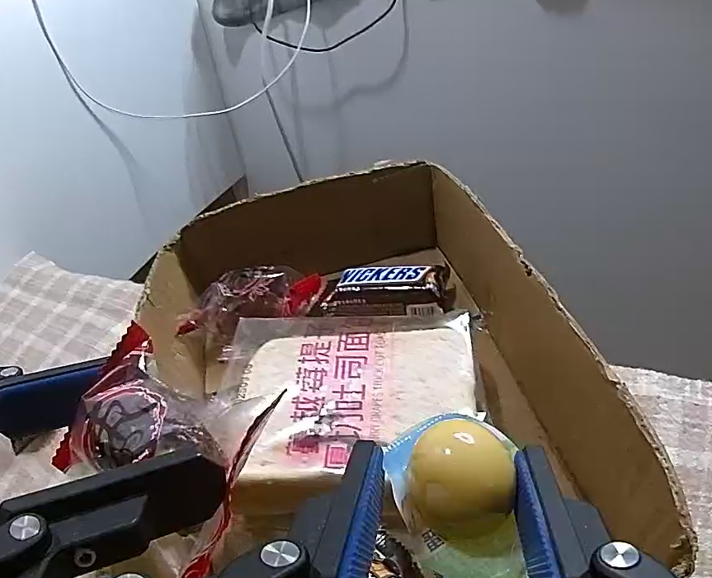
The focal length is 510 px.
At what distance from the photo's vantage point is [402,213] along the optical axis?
306 millimetres

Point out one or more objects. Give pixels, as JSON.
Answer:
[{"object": "clear green-tinted wrapper", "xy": [478, 563]}]

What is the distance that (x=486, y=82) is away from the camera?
53.2 cm

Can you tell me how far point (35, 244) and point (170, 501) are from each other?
1.745ft

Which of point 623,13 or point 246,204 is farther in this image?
point 623,13

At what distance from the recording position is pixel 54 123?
494mm

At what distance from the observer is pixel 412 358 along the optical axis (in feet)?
0.652

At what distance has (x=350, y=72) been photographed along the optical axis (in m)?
0.608

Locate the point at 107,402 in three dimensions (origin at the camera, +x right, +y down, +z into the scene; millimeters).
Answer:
(-68, 29, 124)

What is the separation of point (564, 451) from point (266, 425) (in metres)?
0.118

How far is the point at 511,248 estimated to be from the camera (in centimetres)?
20.9

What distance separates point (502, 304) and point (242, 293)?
13.1 cm

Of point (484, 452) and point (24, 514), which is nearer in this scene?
point (24, 514)

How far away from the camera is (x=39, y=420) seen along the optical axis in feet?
0.430

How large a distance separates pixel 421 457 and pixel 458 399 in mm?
73

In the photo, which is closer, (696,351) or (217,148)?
(696,351)

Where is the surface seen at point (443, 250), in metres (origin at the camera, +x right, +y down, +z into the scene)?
(0.053, -0.024, 0.308)

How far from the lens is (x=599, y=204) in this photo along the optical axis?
548 millimetres
